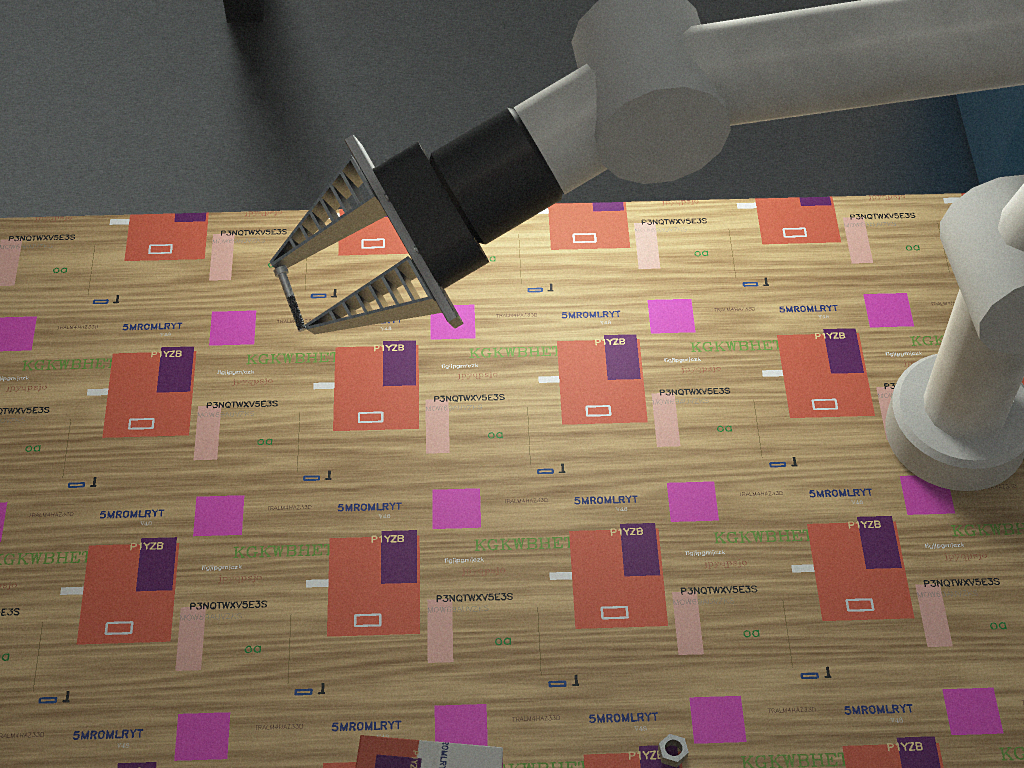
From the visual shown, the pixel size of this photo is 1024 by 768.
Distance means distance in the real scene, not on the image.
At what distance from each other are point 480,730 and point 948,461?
1.155ft

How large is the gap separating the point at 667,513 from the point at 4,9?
6.467 ft

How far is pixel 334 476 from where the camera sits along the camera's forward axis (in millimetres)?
1155

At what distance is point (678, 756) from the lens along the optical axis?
1.029 meters

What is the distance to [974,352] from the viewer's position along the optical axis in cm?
106.4

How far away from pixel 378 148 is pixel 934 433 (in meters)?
1.562

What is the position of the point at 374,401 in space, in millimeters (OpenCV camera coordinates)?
(-95, 12, 1191)

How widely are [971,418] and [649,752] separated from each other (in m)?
0.302

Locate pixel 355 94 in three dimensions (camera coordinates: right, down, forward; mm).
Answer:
(-239, -443, 2637)

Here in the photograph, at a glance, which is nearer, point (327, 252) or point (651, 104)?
point (651, 104)

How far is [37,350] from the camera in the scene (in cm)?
121.6

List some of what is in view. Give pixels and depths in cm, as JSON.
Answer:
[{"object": "bolt", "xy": [282, 274], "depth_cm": 95.3}]

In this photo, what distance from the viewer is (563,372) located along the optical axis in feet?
3.957

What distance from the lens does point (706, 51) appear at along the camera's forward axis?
0.907 meters

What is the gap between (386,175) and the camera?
936 millimetres

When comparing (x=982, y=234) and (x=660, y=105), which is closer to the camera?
(x=660, y=105)

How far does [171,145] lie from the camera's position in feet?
8.443

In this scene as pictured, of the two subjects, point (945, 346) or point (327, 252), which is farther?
point (327, 252)
